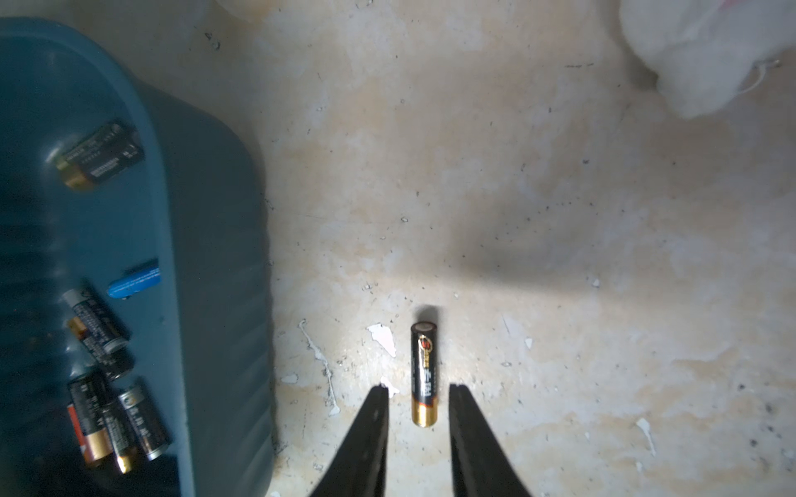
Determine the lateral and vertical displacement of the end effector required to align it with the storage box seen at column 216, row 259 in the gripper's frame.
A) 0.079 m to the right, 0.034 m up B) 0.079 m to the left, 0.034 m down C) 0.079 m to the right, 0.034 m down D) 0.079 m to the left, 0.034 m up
D)

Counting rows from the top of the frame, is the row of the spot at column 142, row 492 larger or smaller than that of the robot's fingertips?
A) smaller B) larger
B)

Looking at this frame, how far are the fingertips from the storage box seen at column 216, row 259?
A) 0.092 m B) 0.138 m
A)

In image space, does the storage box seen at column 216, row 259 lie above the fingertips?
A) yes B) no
A)

